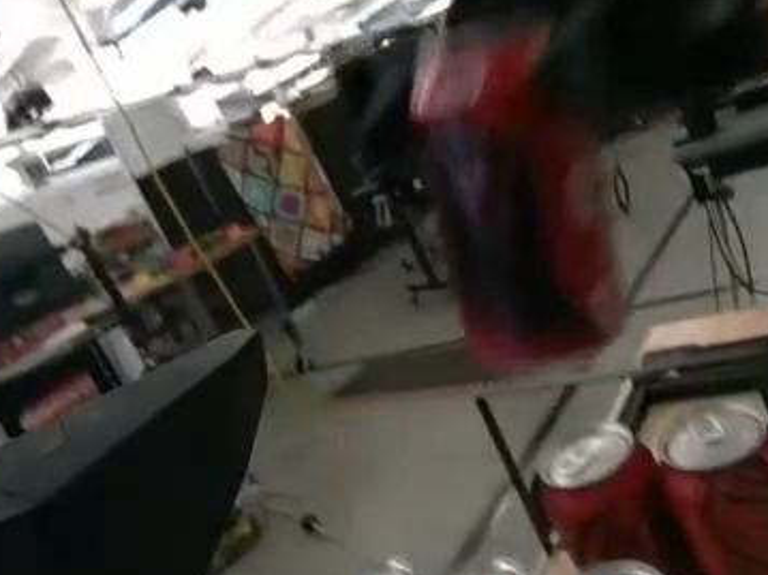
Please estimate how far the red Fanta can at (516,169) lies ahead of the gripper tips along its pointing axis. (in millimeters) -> 137 millimeters
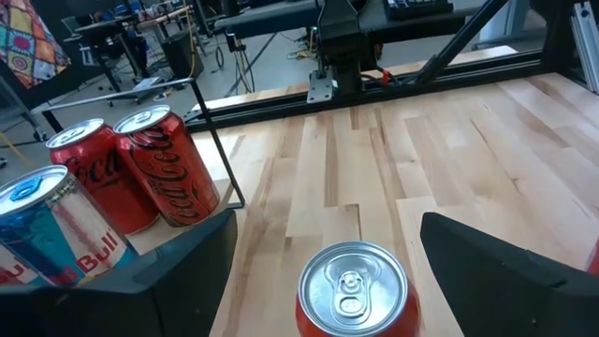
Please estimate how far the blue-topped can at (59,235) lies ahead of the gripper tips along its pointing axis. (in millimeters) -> 64 millimeters
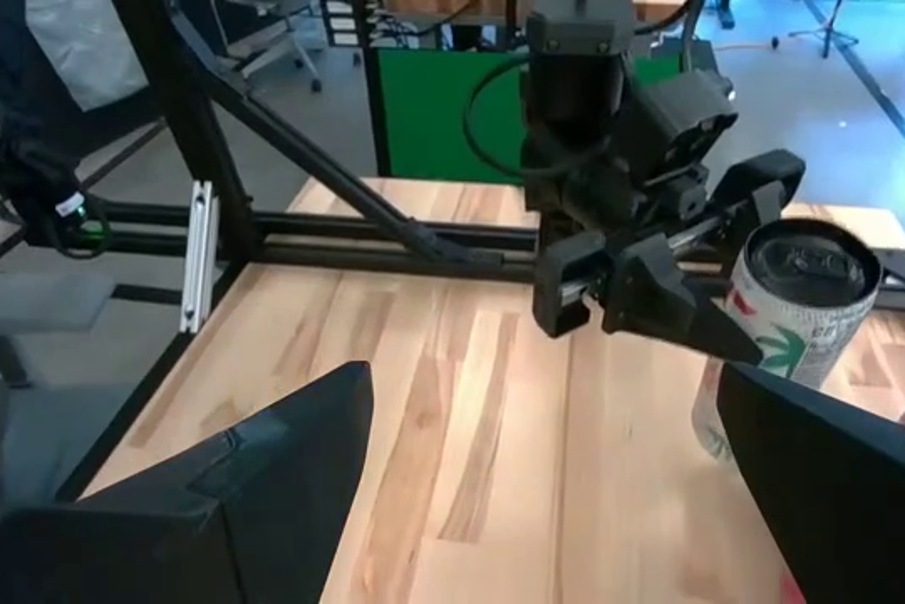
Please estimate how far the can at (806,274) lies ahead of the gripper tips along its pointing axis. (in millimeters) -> 131 millimeters
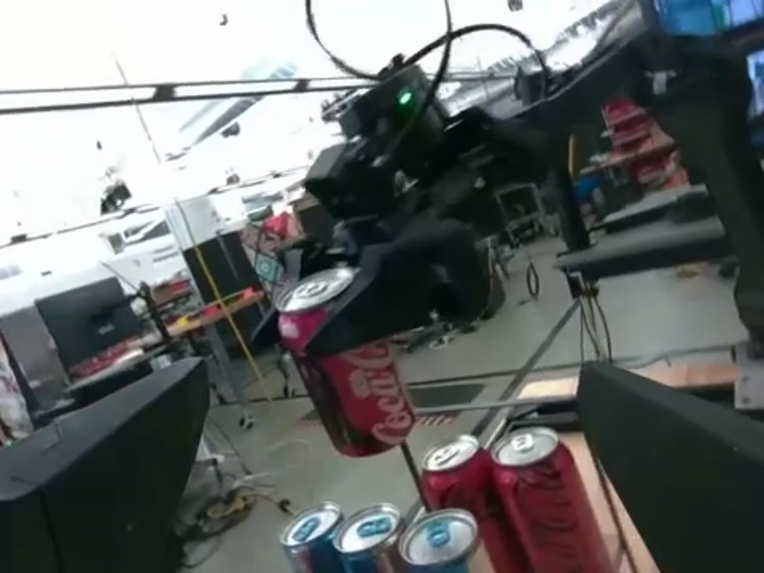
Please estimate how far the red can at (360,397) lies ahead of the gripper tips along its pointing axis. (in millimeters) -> 194 millimeters
